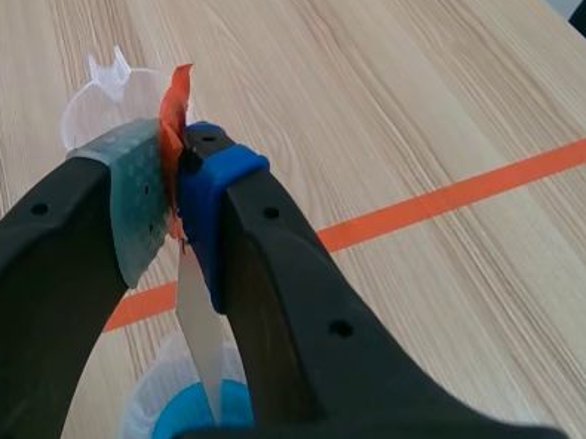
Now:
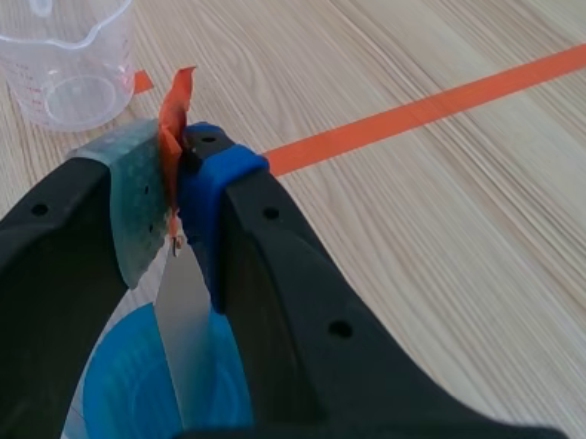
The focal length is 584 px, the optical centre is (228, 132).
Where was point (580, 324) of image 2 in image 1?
[537, 410]
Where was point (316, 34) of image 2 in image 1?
[348, 120]
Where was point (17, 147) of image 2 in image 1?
hidden
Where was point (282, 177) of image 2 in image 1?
hidden
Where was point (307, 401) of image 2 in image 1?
on the gripper
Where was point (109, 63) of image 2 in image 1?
hidden
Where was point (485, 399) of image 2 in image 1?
out of view
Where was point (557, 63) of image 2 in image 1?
[561, 156]
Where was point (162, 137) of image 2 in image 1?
on the gripper
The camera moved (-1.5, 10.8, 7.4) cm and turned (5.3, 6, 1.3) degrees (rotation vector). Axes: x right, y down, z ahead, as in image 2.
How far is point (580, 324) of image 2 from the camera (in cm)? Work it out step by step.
Match in image 1: (537, 410)
Lens distortion: too large to triangulate
Depth ≈ 28.6 cm
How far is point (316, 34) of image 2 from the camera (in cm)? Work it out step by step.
Match in image 1: (348, 120)
Lens distortion: small
With the camera's turn undone = (348, 120) rotated by (-5.3, -6, -1.3) degrees = (286, 172)
Shift in y = 172 - 34 = 138 px
Pixels from centre = 172 - 132 = 40 px
Depth = (focal length × move down - pixels from centre × move ahead) / shift = (584 × 10.8 - 40 × 7.4) / 138 = (6307.2 - 296) / 138 = 6011.2 / 138 = 43.6 cm
